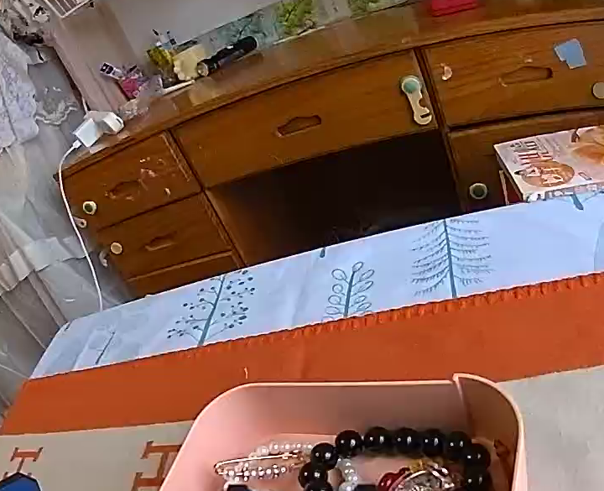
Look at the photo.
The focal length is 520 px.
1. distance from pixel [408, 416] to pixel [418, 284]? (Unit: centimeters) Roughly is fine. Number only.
14
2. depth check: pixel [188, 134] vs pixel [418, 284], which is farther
pixel [188, 134]
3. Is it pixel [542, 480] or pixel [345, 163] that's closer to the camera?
pixel [542, 480]
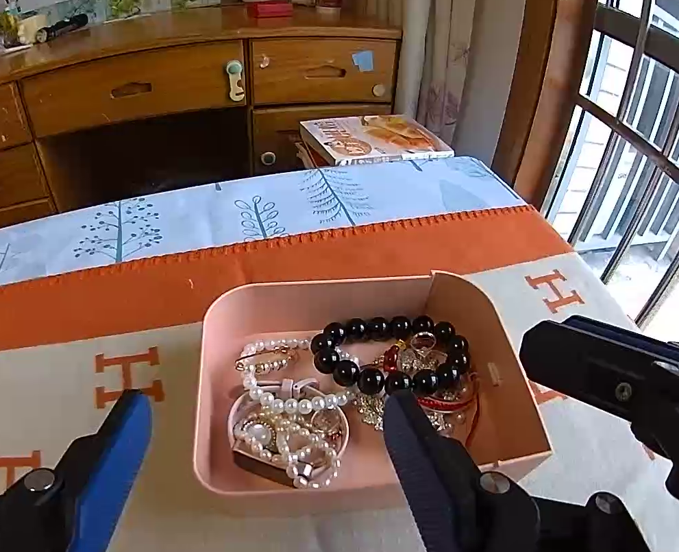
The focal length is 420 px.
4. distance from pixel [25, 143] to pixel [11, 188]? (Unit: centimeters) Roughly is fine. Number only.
13
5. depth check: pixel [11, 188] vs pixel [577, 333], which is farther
pixel [11, 188]
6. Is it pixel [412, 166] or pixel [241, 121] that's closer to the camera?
pixel [412, 166]
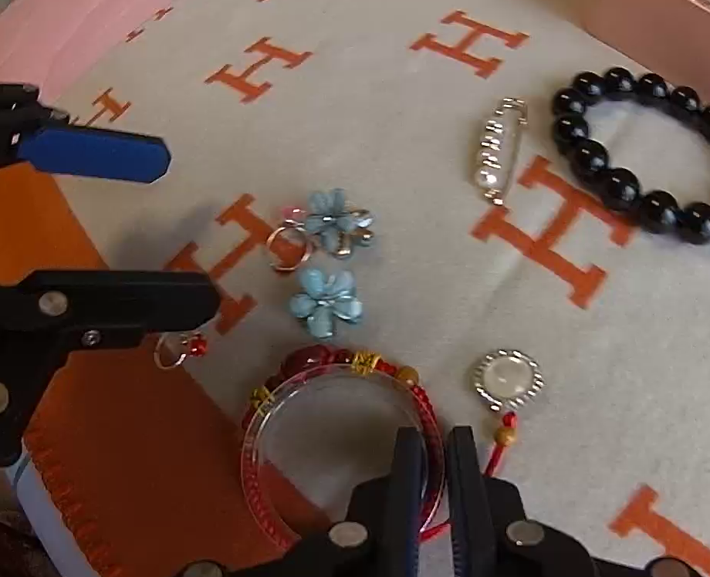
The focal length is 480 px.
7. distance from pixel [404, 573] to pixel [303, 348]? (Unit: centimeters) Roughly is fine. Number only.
9
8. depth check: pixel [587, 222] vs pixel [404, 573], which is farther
pixel [587, 222]
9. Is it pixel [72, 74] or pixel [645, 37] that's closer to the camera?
pixel [645, 37]
